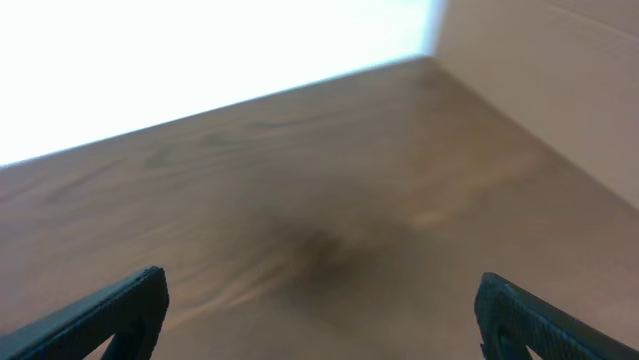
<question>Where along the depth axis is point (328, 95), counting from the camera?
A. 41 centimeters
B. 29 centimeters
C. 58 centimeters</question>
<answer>C</answer>
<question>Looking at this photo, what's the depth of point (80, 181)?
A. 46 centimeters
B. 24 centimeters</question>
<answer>A</answer>
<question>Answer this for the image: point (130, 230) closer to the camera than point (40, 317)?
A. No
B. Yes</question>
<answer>A</answer>
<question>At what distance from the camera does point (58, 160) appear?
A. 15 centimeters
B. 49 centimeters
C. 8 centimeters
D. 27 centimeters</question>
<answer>B</answer>
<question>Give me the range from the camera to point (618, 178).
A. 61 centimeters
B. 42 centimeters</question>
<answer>B</answer>
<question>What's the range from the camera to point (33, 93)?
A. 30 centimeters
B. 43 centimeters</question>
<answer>B</answer>
